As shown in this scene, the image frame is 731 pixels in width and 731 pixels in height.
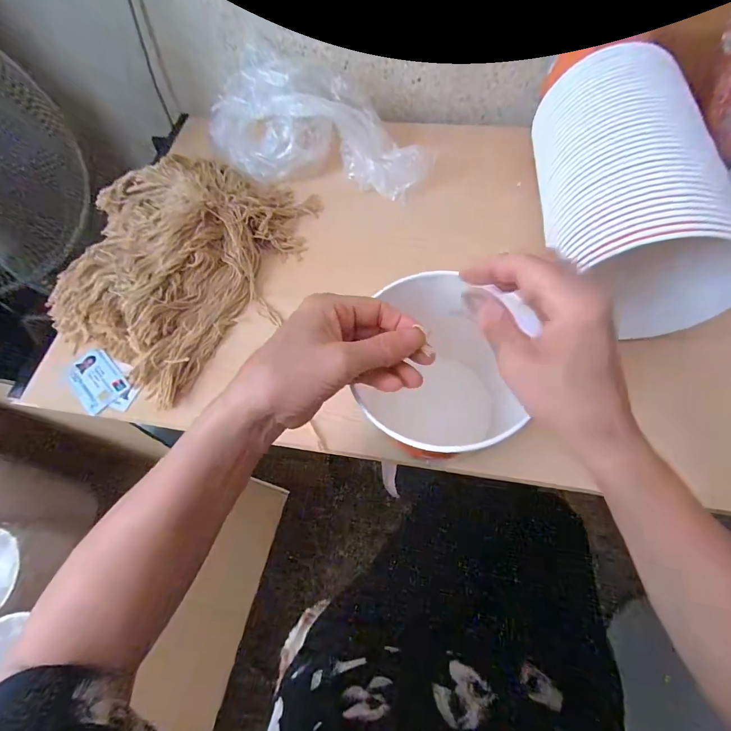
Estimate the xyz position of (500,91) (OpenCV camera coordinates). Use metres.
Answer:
(0.227, -0.460, 0.634)

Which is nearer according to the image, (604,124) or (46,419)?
(604,124)

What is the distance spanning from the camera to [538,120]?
1.700 feet

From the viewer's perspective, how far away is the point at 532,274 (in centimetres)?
22.8

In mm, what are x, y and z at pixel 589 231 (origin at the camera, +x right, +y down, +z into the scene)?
(245, -146, 412)

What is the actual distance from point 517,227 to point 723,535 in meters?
0.47

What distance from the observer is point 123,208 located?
1.841 feet

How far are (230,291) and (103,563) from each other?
341mm

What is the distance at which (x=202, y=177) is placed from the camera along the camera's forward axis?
552 millimetres

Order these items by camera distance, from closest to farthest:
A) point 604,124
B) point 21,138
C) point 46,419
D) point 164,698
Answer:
point 604,124 → point 164,698 → point 21,138 → point 46,419

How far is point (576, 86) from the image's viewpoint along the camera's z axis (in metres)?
0.47

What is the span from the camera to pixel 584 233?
0.42 metres

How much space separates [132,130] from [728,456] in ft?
4.25

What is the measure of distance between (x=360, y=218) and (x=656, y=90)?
366 mm

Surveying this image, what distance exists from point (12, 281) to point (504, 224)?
0.90 m

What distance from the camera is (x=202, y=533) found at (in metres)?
0.26

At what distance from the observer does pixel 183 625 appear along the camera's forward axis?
0.58 metres

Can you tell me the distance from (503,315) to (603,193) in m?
0.29

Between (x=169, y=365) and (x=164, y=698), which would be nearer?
(x=169, y=365)

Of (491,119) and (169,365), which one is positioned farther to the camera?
(491,119)

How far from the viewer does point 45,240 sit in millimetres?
727

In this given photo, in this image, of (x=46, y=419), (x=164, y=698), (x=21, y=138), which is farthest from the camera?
(x=46, y=419)

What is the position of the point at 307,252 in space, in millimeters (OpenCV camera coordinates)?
(-84, -164, 548)
